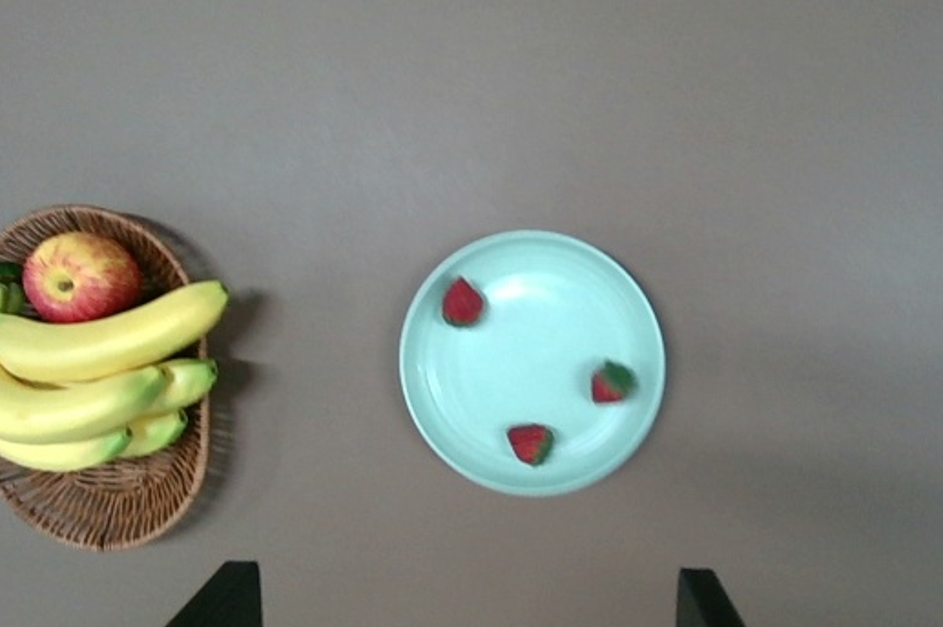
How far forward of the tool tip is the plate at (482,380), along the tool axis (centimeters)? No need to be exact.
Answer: 39cm.
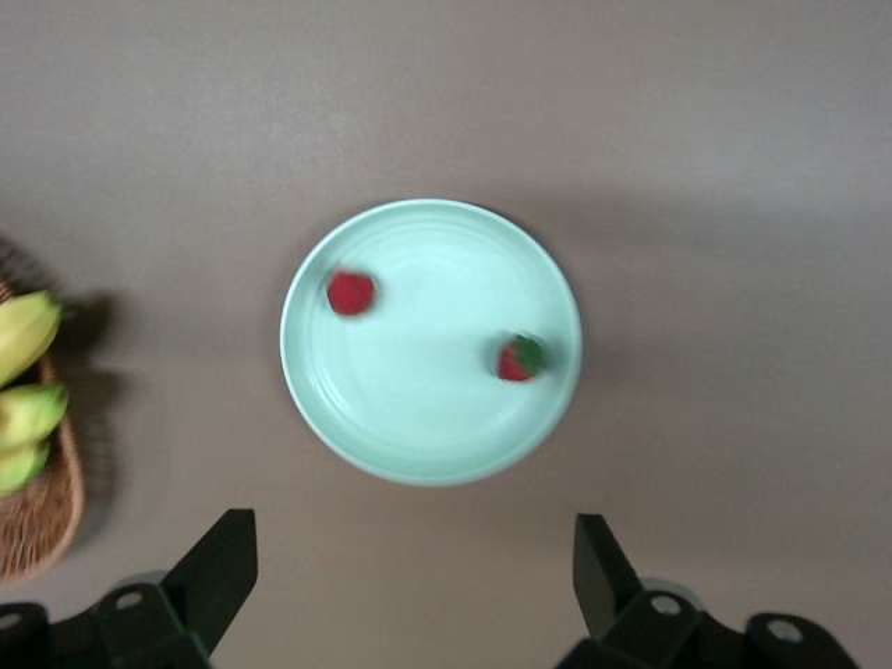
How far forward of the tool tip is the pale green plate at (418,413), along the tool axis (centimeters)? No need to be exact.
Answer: 23cm.
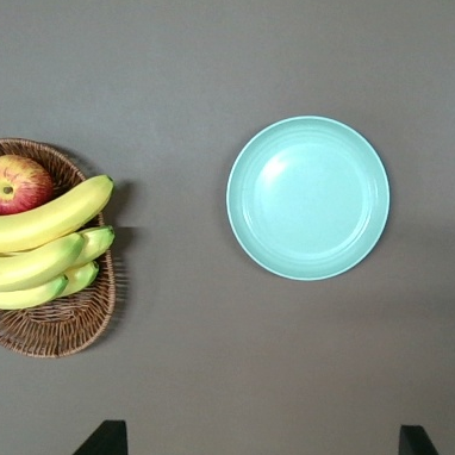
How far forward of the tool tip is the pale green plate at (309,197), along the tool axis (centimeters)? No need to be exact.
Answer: 43cm.
